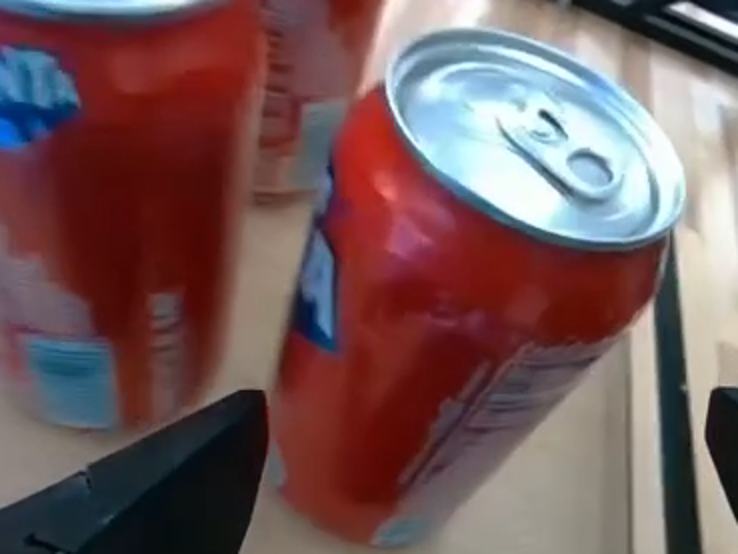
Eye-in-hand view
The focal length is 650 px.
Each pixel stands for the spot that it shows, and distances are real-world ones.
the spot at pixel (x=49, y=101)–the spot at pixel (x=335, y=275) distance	5 cm
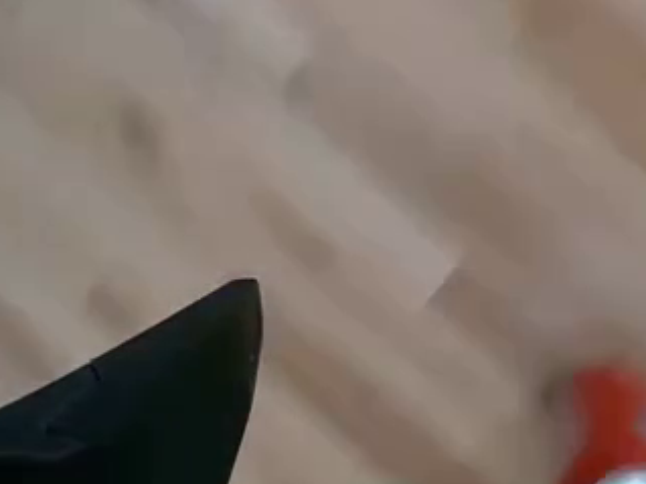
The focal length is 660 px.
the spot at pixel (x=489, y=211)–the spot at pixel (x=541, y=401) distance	11 cm
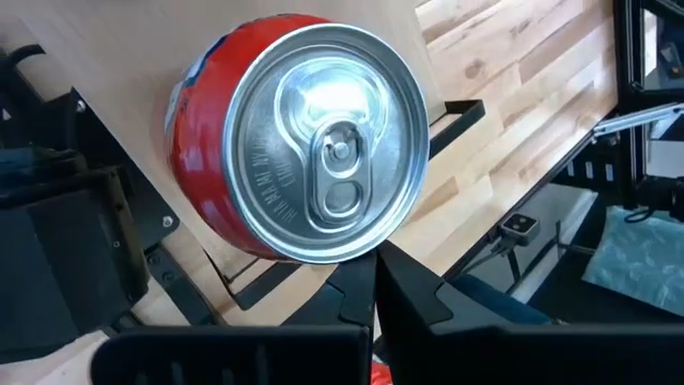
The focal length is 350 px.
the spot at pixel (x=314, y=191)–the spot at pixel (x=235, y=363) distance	5 cm
